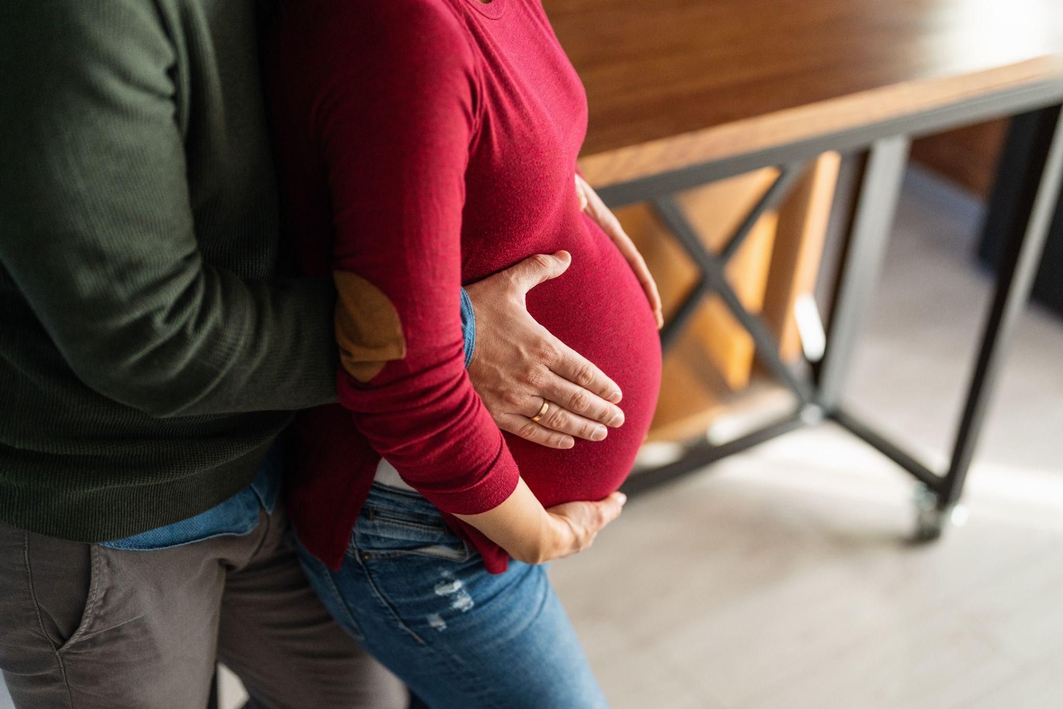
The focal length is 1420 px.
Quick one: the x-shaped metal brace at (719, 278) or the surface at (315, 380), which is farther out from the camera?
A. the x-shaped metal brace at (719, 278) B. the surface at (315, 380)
A

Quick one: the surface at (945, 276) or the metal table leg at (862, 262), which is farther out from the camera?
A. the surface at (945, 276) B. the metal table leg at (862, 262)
A

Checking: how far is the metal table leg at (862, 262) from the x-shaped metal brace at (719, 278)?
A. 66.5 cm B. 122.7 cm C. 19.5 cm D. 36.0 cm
D

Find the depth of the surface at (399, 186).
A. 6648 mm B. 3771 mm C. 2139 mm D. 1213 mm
D

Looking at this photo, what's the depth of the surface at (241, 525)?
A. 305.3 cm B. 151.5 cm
B

